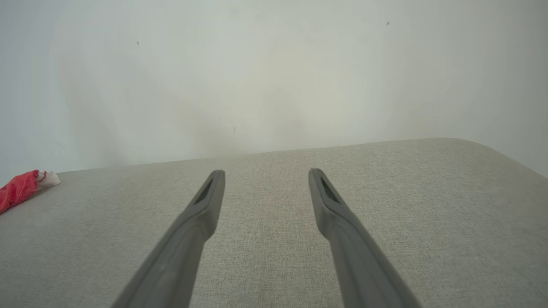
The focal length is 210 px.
What's the range from the camera to the pale wall at x=274, y=64? ~50 cm.
Distance from camera to the point at x=428, y=155 minus distance to the point at x=455, y=182: what is it? ~7 cm.
What distance is the point at x=214, y=95 from the camera at? ~54 cm.
Which is at less depth: the point at x=434, y=93 or the point at x=84, y=212? The point at x=84, y=212.
Let me know the depth of the point at x=230, y=190. ~30 cm.
The point at x=409, y=144 is how far from the camera? ~37 cm.
